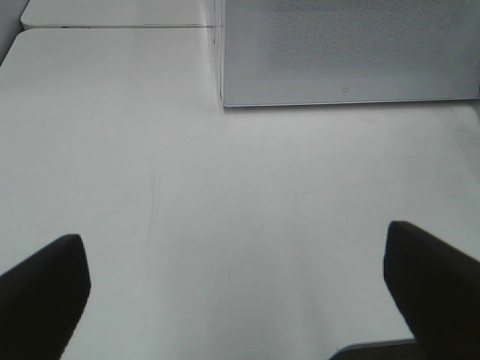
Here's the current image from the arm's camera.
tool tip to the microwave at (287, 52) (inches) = 15.9
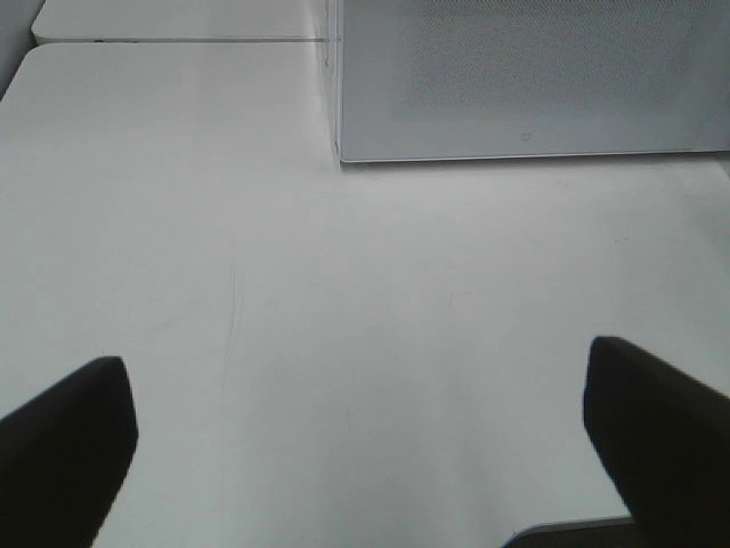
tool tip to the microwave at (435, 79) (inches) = 15.8
